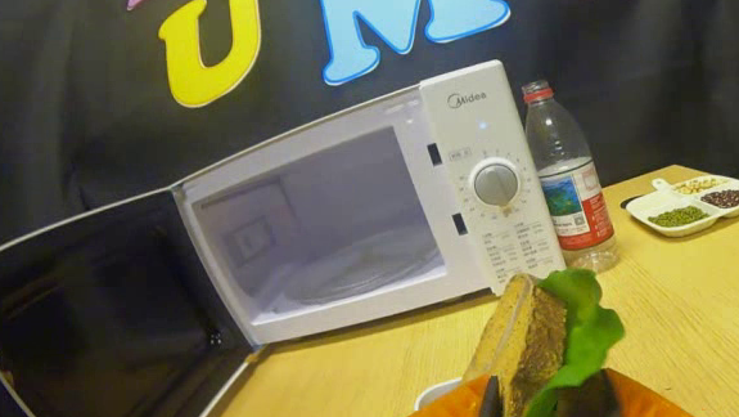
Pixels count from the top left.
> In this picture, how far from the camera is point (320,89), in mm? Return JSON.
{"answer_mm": 749}
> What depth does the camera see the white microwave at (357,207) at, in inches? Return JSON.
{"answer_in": 17.9}
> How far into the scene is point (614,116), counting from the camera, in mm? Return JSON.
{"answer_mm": 611}
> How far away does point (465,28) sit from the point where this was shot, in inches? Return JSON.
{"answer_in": 25.3}
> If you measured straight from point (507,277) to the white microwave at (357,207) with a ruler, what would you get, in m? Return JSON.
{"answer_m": 0.177}
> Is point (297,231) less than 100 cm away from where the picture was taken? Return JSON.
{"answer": true}
